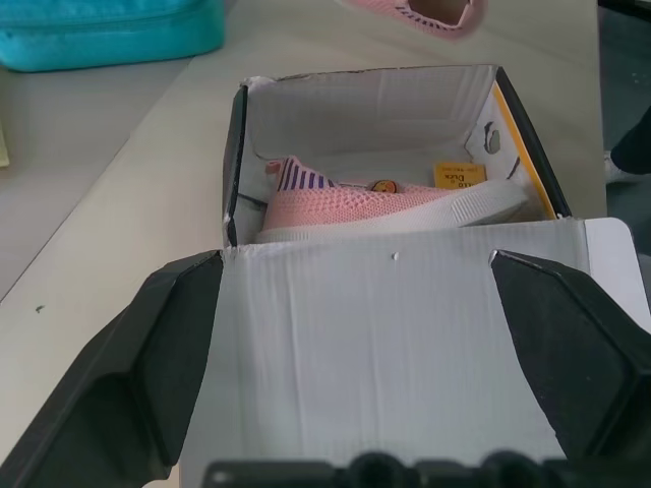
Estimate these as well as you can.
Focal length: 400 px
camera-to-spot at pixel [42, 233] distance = 26.6 cm.
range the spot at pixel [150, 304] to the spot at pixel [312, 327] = 11.2 cm.
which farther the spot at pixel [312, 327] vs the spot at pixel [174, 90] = The spot at pixel [174, 90].
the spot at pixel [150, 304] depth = 7.0 cm.
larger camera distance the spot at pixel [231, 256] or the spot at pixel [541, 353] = The spot at pixel [231, 256].
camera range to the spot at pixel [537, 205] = 20.7 cm.
